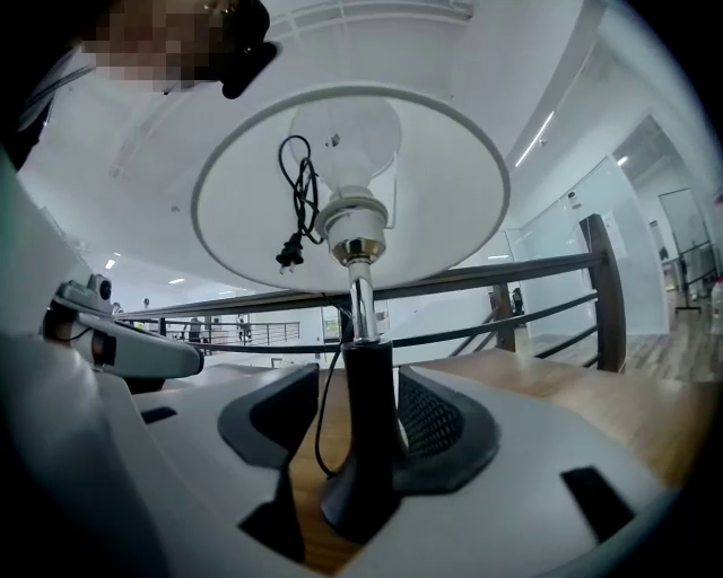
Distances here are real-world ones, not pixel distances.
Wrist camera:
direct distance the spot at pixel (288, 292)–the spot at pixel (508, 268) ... 89.4 cm.
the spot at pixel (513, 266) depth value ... 55.0 cm.
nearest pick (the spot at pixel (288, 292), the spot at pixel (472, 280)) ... The spot at pixel (472, 280).
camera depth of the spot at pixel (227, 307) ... 67.7 cm.
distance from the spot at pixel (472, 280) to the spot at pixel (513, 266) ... 20.7 cm.
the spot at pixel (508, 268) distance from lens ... 55.3 cm.
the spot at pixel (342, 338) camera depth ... 61.0 cm.
